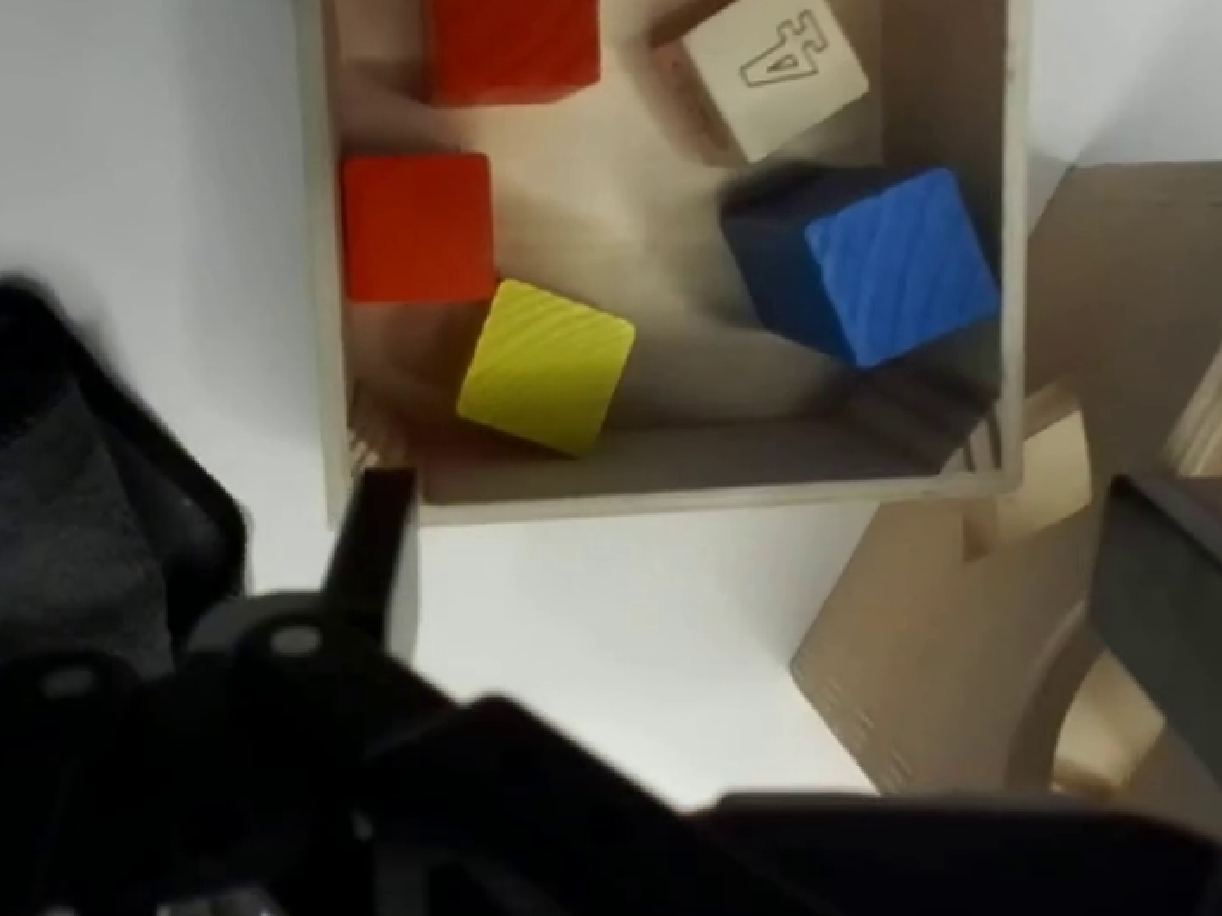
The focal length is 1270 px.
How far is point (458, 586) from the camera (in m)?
0.30
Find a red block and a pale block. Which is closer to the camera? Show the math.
Red block: at (512, 7), depth ≈ 22.6 cm
Pale block: at (780, 64), depth ≈ 25.9 cm
Depths: 22.6 < 25.9
Answer: red block
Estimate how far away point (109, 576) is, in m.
0.26
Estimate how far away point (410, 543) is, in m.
0.14
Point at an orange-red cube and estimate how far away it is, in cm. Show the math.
Position in the image: (419, 229)
Edges: (416, 155), (420, 303)
Apparent size = sqrt((420 - 416)^2 + (303 - 155)^2) = 148 px
Actual size ≈ 3.0 cm
Depth = focal length * actual size / apparent size = 1270 * 3.0 / 148 = 25.7 cm
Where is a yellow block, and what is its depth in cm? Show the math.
Position in the image: (545, 368)
Edges: (476, 344), (614, 395)
Apparent size = sqrt((614 - 476)^2 + (395 - 344)^2) = 147 px
Actual size ≈ 3.1 cm
Depth = focal length * actual size / apparent size = 1270 * 3.1 / 147 = 26.8 cm
